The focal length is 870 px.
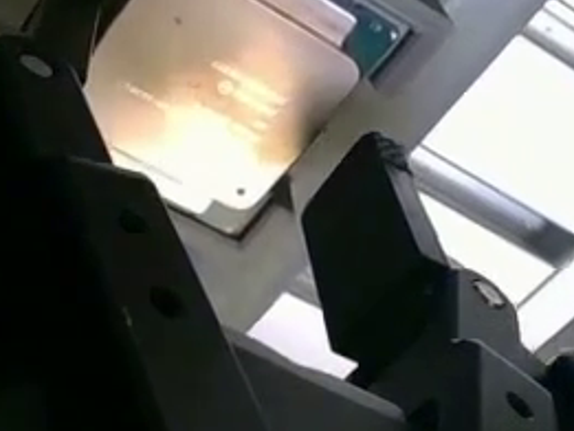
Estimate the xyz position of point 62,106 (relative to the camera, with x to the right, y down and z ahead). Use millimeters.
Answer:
(-28, -13, 104)

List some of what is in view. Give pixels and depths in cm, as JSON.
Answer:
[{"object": "cpu", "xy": [216, 91], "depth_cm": 14.9}]

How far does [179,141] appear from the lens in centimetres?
15.5

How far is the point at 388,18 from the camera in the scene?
149mm

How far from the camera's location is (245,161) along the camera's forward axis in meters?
0.159

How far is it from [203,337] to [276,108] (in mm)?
80

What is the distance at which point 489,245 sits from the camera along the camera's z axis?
207 millimetres

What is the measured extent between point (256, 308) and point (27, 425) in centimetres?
13.0

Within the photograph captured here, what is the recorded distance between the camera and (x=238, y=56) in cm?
14.5

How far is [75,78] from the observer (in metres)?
0.111

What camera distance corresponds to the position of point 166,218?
9.1 centimetres

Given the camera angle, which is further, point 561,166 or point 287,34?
point 561,166

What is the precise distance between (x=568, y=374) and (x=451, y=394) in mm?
25

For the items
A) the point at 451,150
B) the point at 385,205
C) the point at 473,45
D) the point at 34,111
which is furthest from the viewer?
the point at 451,150

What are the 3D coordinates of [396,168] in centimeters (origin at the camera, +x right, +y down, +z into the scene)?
(1.8, -0.8, 14.9)

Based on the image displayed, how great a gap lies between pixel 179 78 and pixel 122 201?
6.2cm

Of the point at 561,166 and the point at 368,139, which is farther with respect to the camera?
the point at 561,166

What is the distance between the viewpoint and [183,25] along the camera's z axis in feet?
0.462
